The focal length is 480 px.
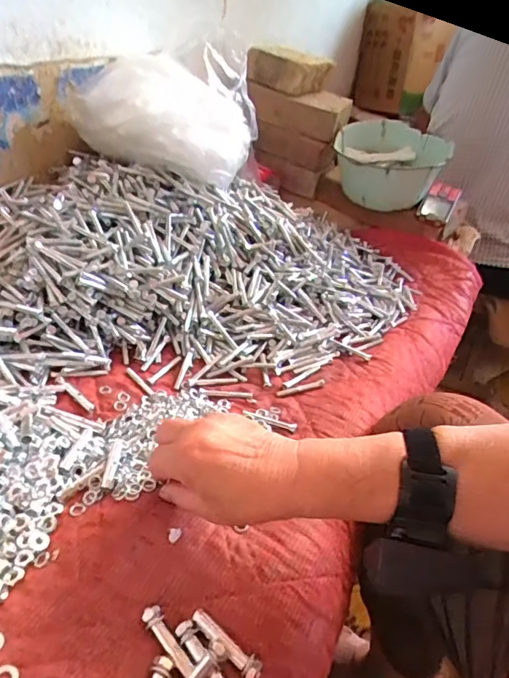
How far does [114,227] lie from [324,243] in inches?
12.77

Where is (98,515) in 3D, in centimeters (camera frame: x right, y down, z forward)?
(-12.6, 14.2, 38.9)

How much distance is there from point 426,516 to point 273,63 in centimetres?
77.4

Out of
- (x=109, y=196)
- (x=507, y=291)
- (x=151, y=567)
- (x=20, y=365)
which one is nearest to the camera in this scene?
(x=151, y=567)

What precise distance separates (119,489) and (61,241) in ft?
0.93

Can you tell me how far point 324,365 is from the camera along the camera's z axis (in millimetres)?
580

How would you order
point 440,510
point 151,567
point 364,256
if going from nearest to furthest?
point 440,510, point 151,567, point 364,256

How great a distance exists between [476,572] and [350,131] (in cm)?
72.5

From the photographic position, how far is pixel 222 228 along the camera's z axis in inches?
25.21

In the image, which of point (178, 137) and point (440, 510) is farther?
point (178, 137)

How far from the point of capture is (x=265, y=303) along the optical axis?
2.013 feet

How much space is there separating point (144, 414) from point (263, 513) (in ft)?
0.63

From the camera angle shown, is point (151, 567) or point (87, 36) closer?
point (151, 567)

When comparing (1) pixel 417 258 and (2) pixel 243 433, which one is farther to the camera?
(1) pixel 417 258

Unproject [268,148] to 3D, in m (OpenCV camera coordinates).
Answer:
(0.025, -0.340, 0.863)

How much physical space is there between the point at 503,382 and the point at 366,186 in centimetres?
64.4

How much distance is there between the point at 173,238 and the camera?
607 mm

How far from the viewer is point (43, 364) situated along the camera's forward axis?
498 millimetres

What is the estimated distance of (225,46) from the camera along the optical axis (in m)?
0.60

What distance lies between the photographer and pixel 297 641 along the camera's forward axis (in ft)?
1.14

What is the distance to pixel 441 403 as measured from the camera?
461 mm

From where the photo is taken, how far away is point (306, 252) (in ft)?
2.25

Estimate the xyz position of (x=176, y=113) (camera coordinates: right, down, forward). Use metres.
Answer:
(-0.096, -0.276, 0.594)
